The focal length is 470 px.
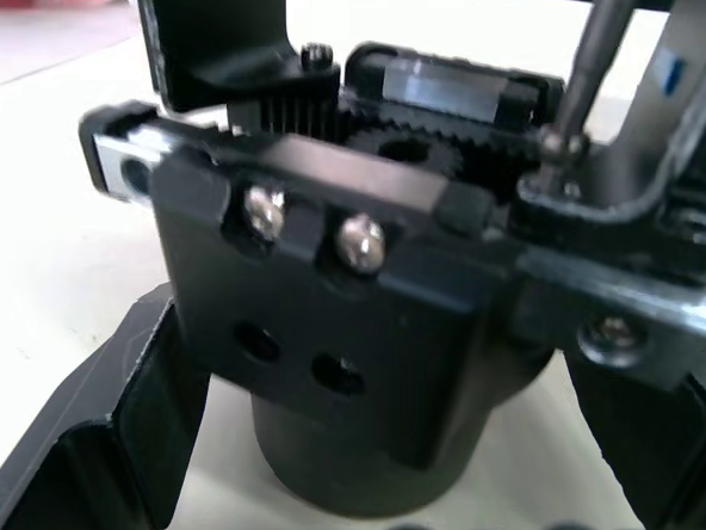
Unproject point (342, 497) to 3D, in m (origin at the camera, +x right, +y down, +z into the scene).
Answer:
(-0.002, 0.042, 0.084)

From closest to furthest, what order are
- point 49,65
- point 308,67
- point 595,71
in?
1. point 595,71
2. point 308,67
3. point 49,65

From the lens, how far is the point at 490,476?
9.1 centimetres

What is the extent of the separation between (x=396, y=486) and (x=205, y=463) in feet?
0.124

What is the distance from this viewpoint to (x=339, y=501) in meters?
0.085

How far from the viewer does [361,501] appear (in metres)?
0.084

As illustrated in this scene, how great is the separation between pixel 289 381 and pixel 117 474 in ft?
0.085

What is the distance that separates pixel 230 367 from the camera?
0.212 ft

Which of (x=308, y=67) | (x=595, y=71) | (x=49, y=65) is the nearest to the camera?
(x=595, y=71)

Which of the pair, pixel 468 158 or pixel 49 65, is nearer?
pixel 468 158

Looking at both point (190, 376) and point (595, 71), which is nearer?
point (595, 71)

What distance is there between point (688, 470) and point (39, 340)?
12.4 cm

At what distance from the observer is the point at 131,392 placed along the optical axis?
0.060 m

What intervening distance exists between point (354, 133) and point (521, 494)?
0.073m

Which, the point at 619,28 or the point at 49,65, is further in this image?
the point at 49,65

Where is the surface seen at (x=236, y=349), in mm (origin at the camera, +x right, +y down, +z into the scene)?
(-16, 11, 62)

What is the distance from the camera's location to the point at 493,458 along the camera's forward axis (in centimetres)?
9.3

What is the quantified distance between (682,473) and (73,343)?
0.116 metres

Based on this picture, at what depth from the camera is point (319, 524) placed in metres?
0.084

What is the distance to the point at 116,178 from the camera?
2.57 inches

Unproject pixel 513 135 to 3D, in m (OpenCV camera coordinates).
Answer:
(0.022, -0.018, 0.065)

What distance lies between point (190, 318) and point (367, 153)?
1.32 inches

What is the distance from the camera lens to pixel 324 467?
8.2 centimetres
